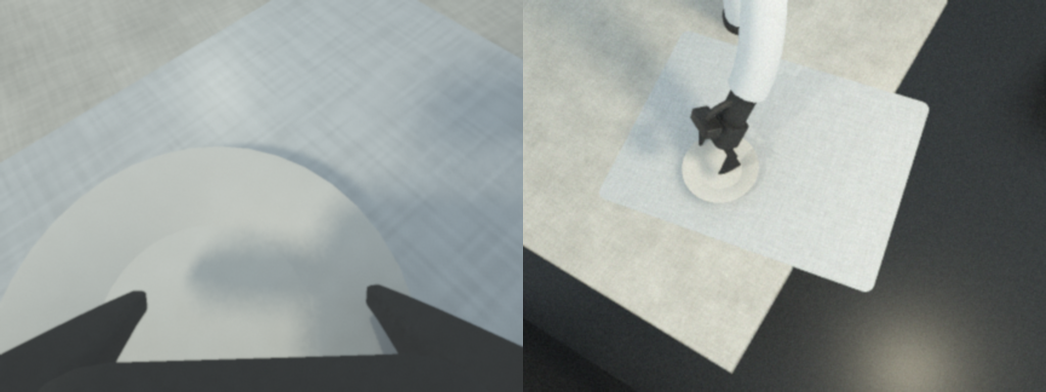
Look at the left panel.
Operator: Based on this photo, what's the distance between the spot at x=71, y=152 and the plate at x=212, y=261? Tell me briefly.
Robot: Somewhere around 3.9 inches.
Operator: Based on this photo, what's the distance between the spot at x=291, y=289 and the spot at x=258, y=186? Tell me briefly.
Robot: Somewhere around 1.7 inches.
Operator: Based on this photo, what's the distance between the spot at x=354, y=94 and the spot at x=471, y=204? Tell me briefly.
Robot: Somewhere around 3.0 inches.
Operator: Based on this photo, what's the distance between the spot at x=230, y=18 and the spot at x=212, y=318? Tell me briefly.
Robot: Somewhere around 7.1 inches.
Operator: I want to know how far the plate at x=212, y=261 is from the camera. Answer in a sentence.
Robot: I'd estimate 4.9 inches.
